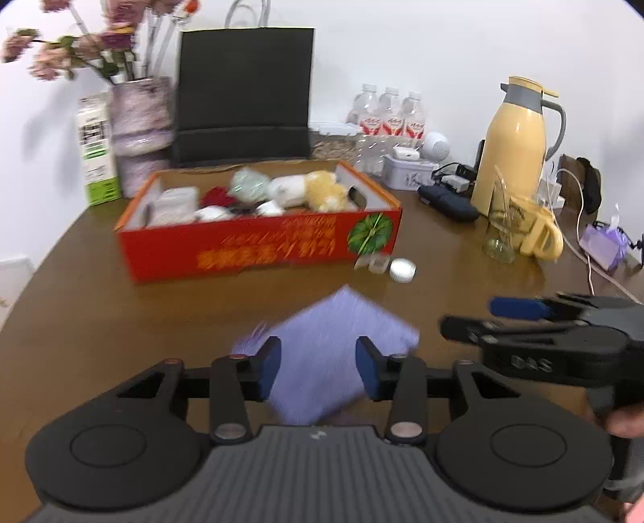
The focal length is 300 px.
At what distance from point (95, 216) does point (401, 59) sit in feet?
2.48

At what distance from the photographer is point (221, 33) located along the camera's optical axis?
39.4 cm

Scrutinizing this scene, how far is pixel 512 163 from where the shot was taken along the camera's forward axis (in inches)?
18.50

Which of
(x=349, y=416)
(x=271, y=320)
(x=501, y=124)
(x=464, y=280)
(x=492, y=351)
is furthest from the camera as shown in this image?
(x=501, y=124)

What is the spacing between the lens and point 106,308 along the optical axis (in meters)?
0.26

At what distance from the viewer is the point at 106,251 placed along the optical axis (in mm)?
353

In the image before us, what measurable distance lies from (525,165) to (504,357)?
19.95 inches

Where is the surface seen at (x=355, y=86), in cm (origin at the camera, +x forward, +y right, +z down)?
(60.3, 8.3, -42.7)

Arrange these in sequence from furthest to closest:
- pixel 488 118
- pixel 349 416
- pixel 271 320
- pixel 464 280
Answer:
pixel 488 118 → pixel 464 280 → pixel 271 320 → pixel 349 416

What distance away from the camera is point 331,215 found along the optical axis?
12.69 inches

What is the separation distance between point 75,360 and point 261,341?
0.607ft

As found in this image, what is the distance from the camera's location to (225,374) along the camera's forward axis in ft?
0.28

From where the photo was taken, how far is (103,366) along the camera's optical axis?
204 mm

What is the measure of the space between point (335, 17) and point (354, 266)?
572mm

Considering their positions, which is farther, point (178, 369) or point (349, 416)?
point (349, 416)

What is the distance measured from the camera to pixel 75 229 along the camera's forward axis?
40.7 centimetres

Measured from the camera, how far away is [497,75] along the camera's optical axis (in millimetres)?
636

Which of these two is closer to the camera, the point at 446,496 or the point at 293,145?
the point at 446,496

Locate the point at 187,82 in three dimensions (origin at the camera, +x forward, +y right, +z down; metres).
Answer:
(0.427, -0.238, -0.338)

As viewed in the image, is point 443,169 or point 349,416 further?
point 443,169

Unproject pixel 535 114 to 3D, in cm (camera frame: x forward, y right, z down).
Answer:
(42.1, 42.9, -30.7)

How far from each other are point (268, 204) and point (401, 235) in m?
0.21

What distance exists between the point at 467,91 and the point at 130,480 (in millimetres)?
933
